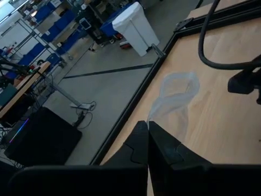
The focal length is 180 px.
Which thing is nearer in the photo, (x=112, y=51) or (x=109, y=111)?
(x=109, y=111)

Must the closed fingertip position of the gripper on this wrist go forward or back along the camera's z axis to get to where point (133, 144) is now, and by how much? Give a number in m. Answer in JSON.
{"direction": "back", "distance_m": 0.037}

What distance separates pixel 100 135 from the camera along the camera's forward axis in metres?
1.958

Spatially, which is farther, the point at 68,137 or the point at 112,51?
the point at 112,51

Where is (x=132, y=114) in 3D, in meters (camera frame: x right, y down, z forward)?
(0.006, 0.050, 0.528)

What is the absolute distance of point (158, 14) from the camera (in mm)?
3258

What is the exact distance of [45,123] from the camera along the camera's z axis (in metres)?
1.918

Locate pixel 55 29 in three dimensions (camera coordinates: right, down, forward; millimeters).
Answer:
(-2029, -1851, 4726)

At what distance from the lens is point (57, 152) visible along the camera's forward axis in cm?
197.9

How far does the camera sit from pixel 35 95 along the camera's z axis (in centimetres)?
239.8

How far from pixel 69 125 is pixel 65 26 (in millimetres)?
3683

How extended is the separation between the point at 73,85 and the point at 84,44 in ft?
5.615

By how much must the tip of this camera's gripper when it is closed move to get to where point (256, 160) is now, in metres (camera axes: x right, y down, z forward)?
(0.180, 0.074, 0.153)

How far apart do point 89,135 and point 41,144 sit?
52.1 cm

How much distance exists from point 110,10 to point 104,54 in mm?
849

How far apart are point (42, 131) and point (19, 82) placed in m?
0.817

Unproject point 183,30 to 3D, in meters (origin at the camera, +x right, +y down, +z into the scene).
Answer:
(0.190, -0.242, 0.629)

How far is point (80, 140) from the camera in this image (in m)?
2.152

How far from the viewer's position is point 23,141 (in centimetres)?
174.9

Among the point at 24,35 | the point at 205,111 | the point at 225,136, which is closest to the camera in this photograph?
the point at 225,136

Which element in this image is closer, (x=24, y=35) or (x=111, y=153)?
(x=111, y=153)

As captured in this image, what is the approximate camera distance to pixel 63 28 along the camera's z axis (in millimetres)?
4798

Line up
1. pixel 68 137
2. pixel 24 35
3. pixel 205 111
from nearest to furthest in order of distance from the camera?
pixel 205 111, pixel 68 137, pixel 24 35

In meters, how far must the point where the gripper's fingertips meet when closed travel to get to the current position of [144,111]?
0.393

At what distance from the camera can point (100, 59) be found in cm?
365.1

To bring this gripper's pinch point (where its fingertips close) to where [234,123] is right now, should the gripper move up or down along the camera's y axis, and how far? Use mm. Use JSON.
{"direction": "down", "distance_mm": 27}

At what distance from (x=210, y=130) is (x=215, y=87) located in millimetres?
113
